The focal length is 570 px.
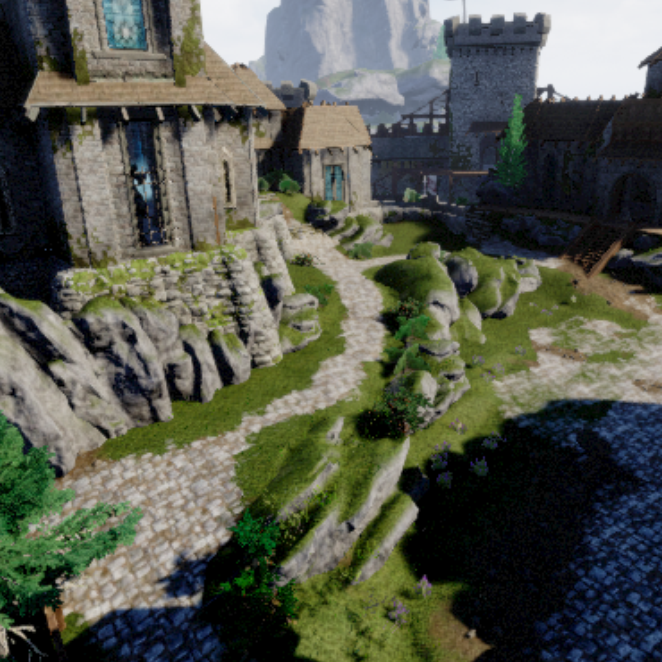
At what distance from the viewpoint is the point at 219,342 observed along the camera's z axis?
23.3 m

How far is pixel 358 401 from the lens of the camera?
22368 millimetres

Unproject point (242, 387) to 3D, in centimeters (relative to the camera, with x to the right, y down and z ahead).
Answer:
(-346, 218, 2333)

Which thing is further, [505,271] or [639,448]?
[505,271]

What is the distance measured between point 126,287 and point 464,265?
2175 centimetres

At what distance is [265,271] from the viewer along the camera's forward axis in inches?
1033

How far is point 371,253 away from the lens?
41.6 meters

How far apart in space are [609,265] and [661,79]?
15.5m

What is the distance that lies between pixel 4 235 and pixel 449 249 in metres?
31.6

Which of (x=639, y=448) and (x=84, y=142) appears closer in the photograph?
(x=84, y=142)

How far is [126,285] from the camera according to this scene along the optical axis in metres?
21.8

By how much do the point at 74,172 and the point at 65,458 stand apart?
380 inches

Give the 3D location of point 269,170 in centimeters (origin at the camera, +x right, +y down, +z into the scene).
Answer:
(-500, -1344, 4726)

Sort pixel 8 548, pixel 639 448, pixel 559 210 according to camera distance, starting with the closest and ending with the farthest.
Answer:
1. pixel 8 548
2. pixel 639 448
3. pixel 559 210

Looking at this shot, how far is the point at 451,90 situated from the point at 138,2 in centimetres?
5426

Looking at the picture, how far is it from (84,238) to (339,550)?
13.9 m

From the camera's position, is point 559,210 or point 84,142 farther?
point 559,210

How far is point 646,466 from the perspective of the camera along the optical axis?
68.9 feet

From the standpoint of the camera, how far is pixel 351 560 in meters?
16.4

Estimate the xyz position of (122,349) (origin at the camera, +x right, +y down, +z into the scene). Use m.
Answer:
(-7.15, 0.58, 20.39)

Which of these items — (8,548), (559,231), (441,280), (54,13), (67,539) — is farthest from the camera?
(559,231)

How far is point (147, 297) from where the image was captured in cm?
2235

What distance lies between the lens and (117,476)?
1879 cm
